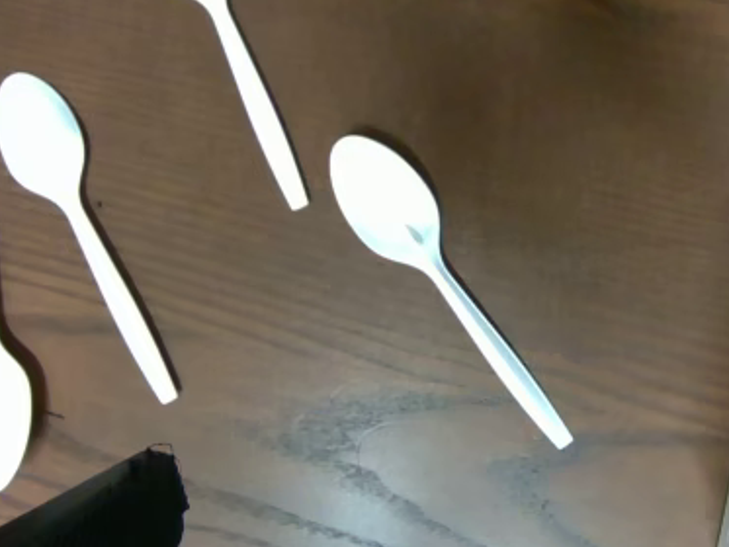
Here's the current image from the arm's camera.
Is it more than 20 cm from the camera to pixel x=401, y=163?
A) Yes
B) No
A)
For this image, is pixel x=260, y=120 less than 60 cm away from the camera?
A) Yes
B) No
A)
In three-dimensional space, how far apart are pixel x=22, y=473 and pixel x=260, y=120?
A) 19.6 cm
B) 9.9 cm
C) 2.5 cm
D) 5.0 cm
A)
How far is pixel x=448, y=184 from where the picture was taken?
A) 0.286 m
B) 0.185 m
A)
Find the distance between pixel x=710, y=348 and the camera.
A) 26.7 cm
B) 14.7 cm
A)
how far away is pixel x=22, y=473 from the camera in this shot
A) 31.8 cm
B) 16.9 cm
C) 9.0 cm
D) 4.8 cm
A)
